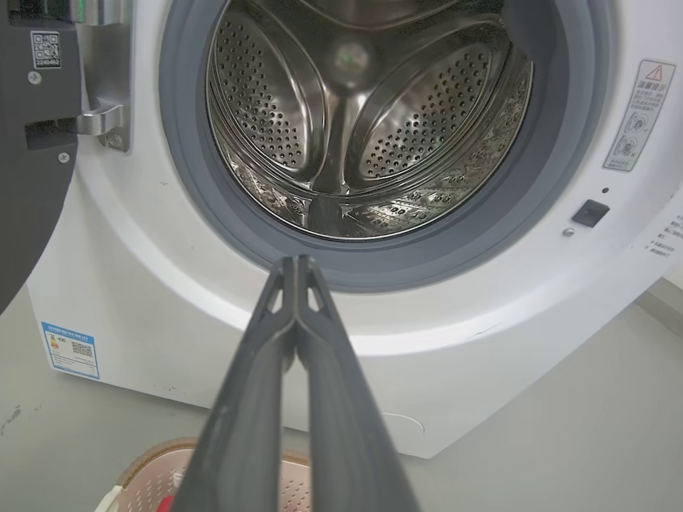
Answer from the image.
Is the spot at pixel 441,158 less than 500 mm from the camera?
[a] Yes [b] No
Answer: b
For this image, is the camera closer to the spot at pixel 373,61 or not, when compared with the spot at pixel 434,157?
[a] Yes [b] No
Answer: a
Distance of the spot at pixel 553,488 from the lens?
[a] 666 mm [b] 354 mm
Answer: a
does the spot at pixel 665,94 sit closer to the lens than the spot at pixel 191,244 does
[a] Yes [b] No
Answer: a
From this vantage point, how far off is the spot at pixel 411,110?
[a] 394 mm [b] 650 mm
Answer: b
